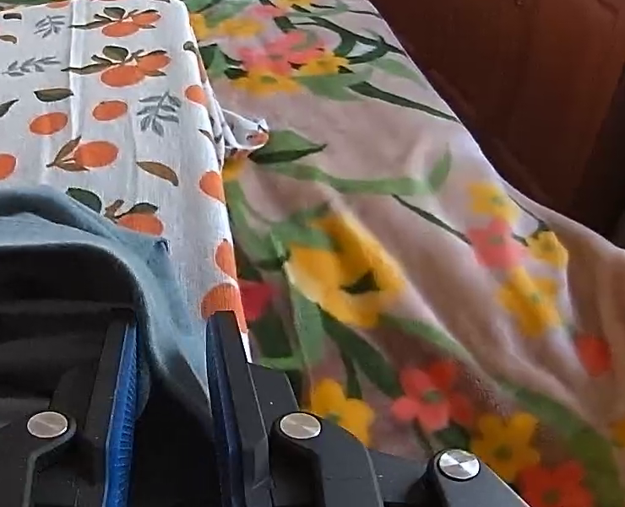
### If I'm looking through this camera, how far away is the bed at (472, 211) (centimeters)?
54.6 centimeters.

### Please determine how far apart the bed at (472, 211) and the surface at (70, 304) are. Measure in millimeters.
484 millimeters.

